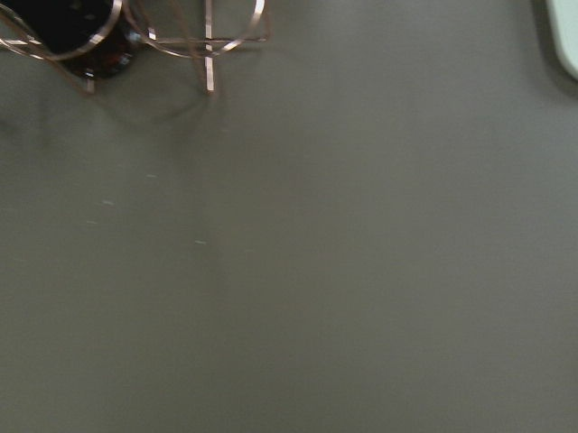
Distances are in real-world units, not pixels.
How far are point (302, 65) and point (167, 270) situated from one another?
18.2 cm

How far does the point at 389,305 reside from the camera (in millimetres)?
299

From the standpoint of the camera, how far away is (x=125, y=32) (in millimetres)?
299

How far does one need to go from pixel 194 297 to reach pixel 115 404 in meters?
0.085

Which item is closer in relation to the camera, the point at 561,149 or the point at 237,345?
the point at 237,345

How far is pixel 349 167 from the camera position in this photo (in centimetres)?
30.6

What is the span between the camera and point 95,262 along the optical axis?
0.286 m

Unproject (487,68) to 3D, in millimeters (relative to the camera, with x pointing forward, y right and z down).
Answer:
(326, 154, -118)

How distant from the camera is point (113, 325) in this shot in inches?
11.05

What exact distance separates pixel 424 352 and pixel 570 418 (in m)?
0.114

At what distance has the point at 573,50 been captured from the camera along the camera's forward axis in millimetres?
330

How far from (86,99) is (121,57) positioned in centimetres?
4.0

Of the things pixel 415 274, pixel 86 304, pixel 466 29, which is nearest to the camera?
pixel 86 304

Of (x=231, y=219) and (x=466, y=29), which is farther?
(x=466, y=29)

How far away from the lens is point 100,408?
0.273 meters

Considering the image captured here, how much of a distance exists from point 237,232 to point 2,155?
0.563 ft

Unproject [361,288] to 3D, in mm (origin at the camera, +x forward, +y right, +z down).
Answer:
(298, 51, 49)

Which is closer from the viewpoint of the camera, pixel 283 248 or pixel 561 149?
pixel 283 248

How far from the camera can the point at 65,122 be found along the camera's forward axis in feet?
0.987

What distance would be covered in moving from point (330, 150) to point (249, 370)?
0.165 m

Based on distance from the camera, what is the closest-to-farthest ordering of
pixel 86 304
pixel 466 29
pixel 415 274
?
1. pixel 86 304
2. pixel 415 274
3. pixel 466 29

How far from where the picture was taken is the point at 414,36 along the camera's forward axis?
1.088 feet

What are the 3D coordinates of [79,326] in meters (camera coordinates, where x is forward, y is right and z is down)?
(0.277, -0.139, 0.071)
